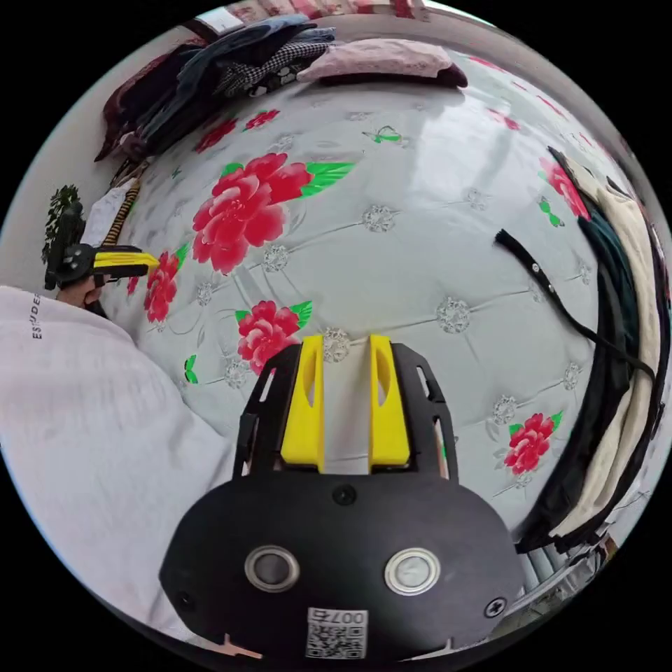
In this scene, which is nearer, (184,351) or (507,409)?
(507,409)

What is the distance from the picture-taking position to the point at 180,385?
0.715 feet

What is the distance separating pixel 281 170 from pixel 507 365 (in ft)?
1.139

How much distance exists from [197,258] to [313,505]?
0.300 meters

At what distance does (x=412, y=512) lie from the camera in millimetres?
38

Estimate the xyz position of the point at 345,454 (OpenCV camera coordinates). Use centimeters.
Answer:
(0.9, 11.3, 18.0)

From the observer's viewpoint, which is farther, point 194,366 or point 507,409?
point 194,366

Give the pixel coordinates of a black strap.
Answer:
(539,273)

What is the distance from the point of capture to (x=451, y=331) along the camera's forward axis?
16.5 cm

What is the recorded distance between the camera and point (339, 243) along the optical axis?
0.177 meters

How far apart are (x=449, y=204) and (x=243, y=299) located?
9.61 inches

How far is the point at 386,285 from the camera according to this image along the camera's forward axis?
0.552ft

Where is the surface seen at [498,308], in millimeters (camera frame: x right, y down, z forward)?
(161, -34, 155)

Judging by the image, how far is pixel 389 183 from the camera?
0.165 m

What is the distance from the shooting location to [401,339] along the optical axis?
0.549ft

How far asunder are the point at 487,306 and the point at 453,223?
0.089 meters

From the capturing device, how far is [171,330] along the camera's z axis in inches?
8.81
